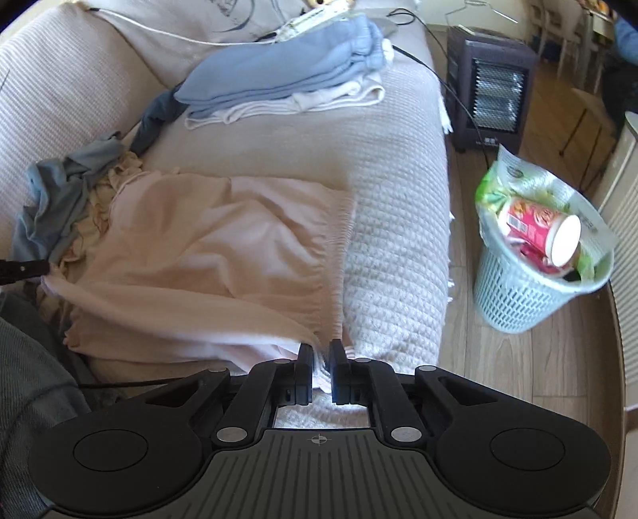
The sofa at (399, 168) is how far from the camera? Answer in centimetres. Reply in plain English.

It's about 29.9 centimetres away.

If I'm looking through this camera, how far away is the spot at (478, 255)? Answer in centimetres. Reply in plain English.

Roughly 66.3 centimetres from the viewpoint.

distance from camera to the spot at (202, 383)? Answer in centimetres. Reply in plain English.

Depth: 7.8 centimetres.

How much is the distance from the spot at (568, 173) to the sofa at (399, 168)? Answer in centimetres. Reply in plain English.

My estimate is 99.8 centimetres.

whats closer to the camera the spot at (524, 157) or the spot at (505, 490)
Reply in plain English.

The spot at (505, 490) is nearer.

